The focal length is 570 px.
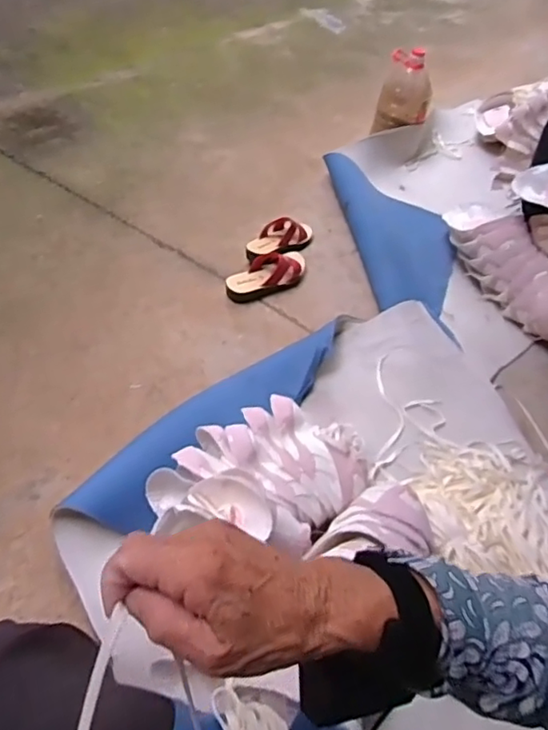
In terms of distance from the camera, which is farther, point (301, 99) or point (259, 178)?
point (301, 99)

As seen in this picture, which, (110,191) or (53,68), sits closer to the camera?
(110,191)

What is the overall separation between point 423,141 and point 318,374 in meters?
1.226

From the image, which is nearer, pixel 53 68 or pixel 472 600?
pixel 472 600

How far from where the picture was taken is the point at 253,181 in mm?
1681

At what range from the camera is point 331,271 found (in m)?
1.477

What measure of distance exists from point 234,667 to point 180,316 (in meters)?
1.045

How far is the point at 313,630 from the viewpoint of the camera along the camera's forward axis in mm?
329

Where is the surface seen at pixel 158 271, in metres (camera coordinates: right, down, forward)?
(-0.287, -0.237, 1.388)

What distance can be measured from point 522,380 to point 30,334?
42.06 inches

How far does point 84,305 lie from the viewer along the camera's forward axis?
49.07 inches

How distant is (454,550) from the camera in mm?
929

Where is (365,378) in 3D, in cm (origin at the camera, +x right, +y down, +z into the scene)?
(18.2, 1.8, 118.5)

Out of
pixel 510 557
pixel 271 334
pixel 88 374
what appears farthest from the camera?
pixel 271 334

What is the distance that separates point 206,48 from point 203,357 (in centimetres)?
181.2

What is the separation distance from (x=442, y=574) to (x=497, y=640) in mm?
41

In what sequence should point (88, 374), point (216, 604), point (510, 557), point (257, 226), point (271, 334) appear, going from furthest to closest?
point (257, 226)
point (271, 334)
point (88, 374)
point (510, 557)
point (216, 604)

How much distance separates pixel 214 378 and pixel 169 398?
0.330 ft

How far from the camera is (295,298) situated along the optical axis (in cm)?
139.0

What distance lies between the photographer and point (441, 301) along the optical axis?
145.4 centimetres

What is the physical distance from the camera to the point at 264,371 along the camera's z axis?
3.676 ft

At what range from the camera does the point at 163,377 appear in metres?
1.187

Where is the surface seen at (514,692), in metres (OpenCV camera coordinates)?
(0.135, 0.180, 0.366)
